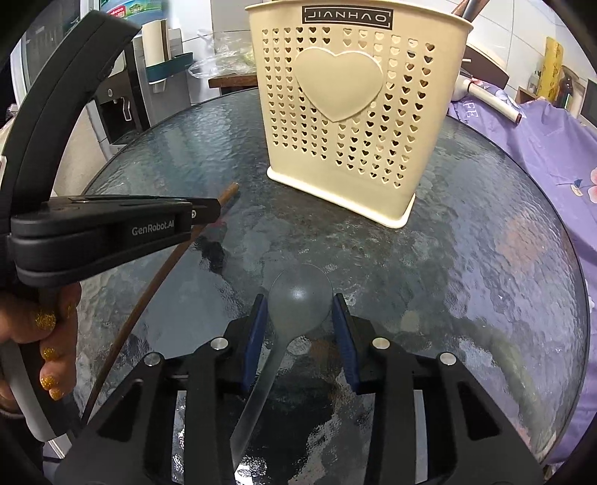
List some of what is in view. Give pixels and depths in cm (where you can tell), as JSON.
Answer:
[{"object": "purple flowered cloth", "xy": [541, 149]}, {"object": "chopstick", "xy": [157, 276], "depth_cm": 14.3}, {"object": "holder", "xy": [355, 112], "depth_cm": 12.1}, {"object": "translucent grey spoon", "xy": [299, 302], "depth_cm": 13.3}, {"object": "glass table", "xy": [485, 239]}]

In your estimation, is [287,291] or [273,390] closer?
[273,390]

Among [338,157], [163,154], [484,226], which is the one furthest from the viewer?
[163,154]

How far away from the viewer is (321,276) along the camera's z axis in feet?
0.474

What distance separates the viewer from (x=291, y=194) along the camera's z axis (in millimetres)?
196

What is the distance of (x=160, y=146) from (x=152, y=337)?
0.946ft

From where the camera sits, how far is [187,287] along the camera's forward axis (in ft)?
0.456

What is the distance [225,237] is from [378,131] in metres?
0.129

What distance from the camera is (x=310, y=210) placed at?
0.184m

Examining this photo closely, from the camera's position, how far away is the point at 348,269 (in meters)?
0.148

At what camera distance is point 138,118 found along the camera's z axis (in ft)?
1.908

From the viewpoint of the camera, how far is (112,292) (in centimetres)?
13.2

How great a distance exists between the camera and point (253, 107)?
1.190 ft

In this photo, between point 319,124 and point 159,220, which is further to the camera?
point 319,124

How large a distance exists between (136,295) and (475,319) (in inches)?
9.55

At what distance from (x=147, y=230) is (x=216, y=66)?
33.84 inches

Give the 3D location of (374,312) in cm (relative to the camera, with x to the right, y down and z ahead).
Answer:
(4.5, 4.3, 12.8)

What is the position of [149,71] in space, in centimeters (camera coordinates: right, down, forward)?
(-49.2, -55.8, 47.8)
